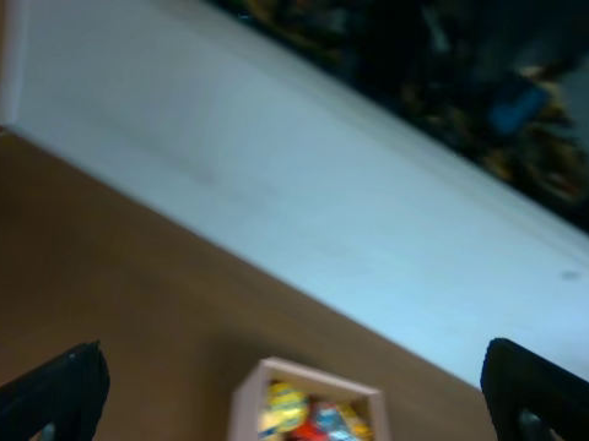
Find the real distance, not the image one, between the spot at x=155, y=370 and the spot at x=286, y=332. About 9.8 inches apart.
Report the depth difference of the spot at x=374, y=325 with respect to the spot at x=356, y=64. Roughly 8.5 inches farther from the camera.
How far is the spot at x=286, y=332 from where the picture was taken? The camera is 28.9 inches from the spot at x=286, y=332.
